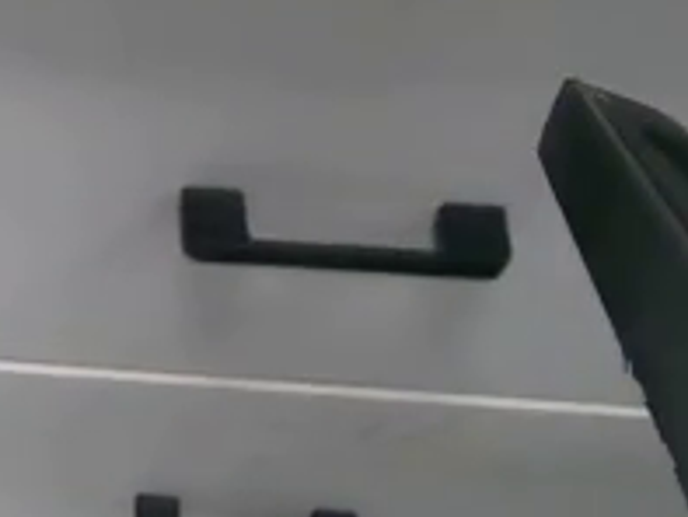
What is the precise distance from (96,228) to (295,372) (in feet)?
0.372

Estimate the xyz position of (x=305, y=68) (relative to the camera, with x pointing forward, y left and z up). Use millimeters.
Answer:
(302, 10, 49)

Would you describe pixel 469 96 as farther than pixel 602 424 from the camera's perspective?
No

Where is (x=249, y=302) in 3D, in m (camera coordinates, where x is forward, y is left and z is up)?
(0.393, 0.033, -0.015)

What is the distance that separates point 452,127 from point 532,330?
0.118 m

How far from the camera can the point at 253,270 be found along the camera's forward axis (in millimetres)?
377

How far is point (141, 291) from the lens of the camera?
38.1 centimetres

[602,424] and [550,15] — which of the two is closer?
[550,15]

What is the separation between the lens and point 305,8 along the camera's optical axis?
287 millimetres

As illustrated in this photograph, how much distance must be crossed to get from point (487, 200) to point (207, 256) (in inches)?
3.32

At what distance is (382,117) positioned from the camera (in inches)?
12.65

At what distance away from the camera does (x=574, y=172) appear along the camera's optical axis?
0.137m

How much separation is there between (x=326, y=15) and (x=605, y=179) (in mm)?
170

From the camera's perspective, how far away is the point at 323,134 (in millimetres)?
325

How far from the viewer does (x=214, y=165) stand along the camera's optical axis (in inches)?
13.03

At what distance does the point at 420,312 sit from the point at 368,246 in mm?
49

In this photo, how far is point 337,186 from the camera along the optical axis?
0.345m

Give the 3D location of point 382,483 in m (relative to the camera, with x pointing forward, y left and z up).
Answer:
(0.521, -0.014, -0.097)

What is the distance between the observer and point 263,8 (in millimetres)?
285

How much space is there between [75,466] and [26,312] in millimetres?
124

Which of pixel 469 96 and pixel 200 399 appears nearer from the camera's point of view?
pixel 469 96
